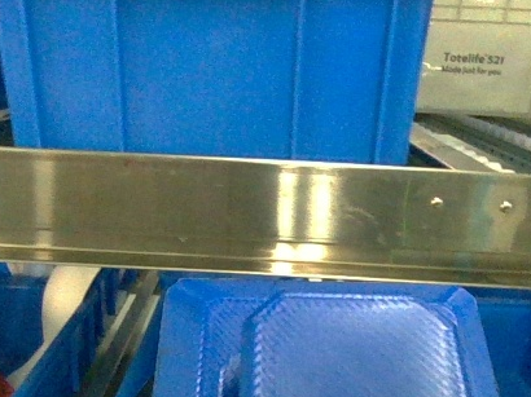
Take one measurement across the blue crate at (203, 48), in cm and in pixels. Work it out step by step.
True size: about 30.6 cm
Edges: (0, 39), (421, 58)
Size in the image = sqrt((421 - 0)^2 + (58 - 39)^2) = 421 px
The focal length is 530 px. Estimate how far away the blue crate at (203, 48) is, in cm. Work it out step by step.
Depth = focal length * true size / size in the image = 530 * 30.6 / 421 = 38.5 cm
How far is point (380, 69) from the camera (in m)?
0.387
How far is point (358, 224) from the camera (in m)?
0.418
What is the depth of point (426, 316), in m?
0.068
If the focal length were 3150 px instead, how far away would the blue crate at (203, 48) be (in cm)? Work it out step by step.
Depth = focal length * true size / size in the image = 3150 * 30.6 / 421 = 229.0 cm
